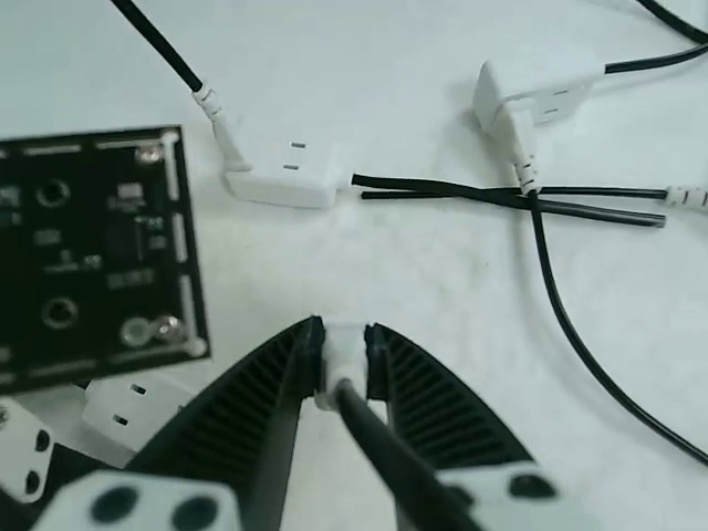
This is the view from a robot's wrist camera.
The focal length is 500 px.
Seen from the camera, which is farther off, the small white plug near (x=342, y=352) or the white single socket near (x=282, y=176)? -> The white single socket lies farther out.
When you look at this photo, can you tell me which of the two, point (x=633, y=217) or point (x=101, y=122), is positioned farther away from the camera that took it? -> The more distant is point (x=101, y=122).
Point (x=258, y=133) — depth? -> Depth: 24.0cm.
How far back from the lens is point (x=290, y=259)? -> 22.1cm.
